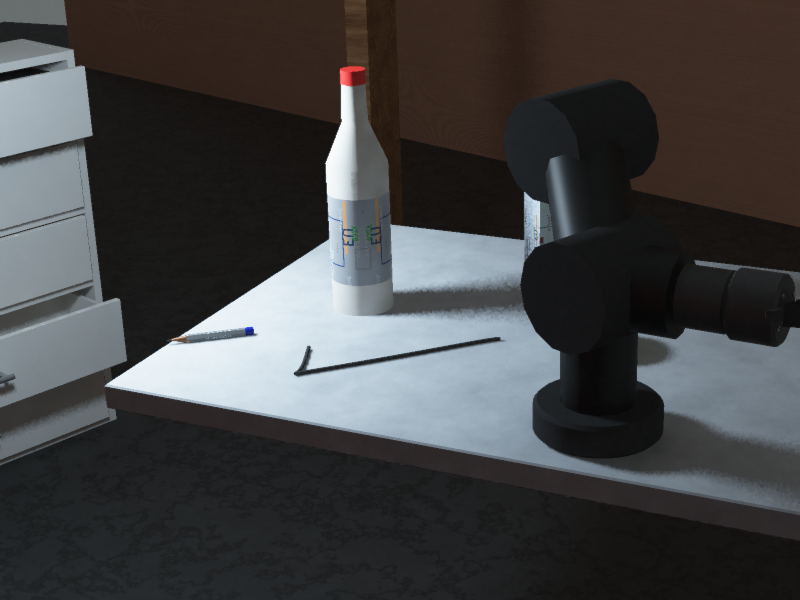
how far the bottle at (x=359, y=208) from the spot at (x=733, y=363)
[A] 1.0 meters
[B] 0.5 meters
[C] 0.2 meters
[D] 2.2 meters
B
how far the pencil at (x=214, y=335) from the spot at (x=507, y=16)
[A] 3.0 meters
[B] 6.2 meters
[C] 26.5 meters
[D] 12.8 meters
A
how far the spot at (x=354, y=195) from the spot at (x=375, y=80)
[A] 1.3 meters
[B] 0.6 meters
A
